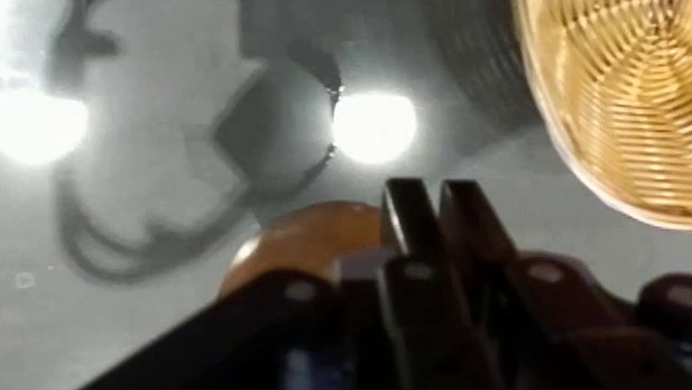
Operator: Point (591, 337) to point (34, 255), how far? Measure in centimeters.
Robot: Close to 26.0 cm.
Operator: How far is point (591, 337) from me, looking through this camera? Measure in centimeters.
Robot: That's 10.7 cm.
Operator: What's the 3D distance point (301, 137) to point (399, 133)? Measure in centimeters.
Robot: 4.0 cm
Operator: How far from the camera would you say point (534, 157) is? Measure in centimeters.
Robot: About 36.2 cm.
Operator: I need to know if point (34, 255) is closer than 20 cm to the camera. Write 1 for yes and 0 for no.
Robot: 0
